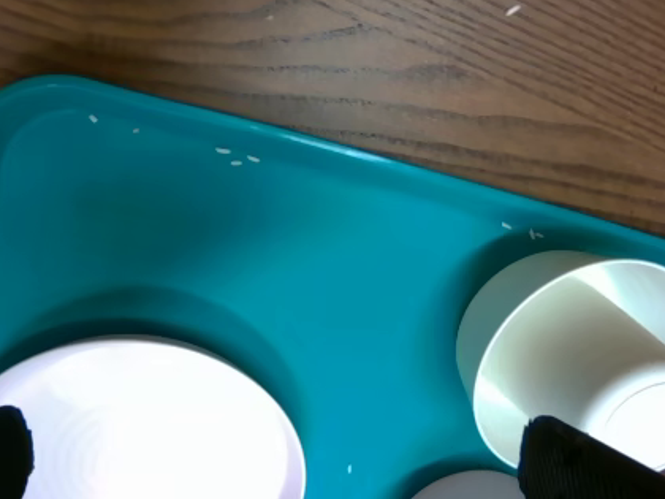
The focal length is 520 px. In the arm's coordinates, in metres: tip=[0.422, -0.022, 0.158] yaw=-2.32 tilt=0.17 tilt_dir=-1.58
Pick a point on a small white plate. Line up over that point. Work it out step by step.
Small white plate: pixel (168, 449)
Where the gripper would land: (233, 211)
Offset right in the picture ≈ -0.039 m
Offset up in the picture ≈ -0.136 m
Picture right, in the arm's axes = (cos(yaw), sin(yaw)) = (cos(-2.32), sin(-2.32)) = (-0.681, -0.732)
Picture up, in the arm's axes = (-sin(yaw), cos(yaw)) = (0.732, -0.681)
Move = offset right × picture right + offset up × picture up = -0.039 × (-0.681, -0.732) + (-0.136) × (0.732, -0.681) = (-0.073, 0.121) m
New position = tip + move = (0.422, -0.022) + (-0.073, 0.121) = (0.349, 0.099) m
Distance to move = √((-0.073)² + 0.121²) = 0.141 m
Lined up before moving (within 0.02 m)? 0.141 ≥ 0.02, so no
